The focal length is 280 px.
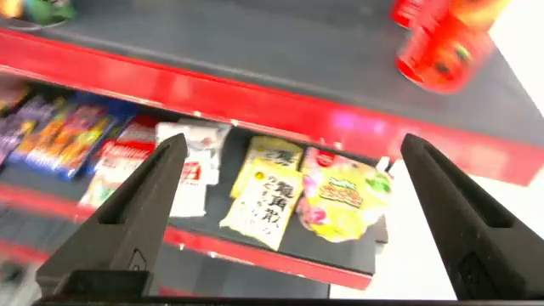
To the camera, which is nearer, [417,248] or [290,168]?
[290,168]

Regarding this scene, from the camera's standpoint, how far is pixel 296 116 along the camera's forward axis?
0.823ft

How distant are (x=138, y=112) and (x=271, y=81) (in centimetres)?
63.0

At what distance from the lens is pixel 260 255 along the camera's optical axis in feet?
1.916

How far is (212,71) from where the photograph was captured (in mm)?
251

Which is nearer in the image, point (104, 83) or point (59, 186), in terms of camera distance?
point (104, 83)

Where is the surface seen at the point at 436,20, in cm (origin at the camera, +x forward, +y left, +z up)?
(23.9, -13.9, 11.2)

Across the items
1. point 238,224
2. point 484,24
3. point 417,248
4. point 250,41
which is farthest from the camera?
point 417,248

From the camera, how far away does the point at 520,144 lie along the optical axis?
236 millimetres

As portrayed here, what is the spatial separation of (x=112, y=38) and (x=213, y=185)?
0.425 metres

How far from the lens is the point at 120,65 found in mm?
253

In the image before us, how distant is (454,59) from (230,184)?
20.06 inches

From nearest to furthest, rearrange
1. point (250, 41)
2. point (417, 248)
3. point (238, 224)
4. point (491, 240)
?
1. point (491, 240)
2. point (250, 41)
3. point (238, 224)
4. point (417, 248)

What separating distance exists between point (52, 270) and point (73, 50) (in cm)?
26.0

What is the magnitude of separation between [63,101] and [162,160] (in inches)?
32.87

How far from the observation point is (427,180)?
10.4 cm

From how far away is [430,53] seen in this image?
0.252 m

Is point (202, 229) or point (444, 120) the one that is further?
point (202, 229)

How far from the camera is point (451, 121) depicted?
0.798ft

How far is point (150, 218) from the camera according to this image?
0.089 metres

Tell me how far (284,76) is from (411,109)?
4.58 inches

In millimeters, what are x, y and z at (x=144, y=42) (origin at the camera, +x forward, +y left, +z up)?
(269, 123, 106)

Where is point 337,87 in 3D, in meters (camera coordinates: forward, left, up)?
(0.256, -0.058, 0.059)
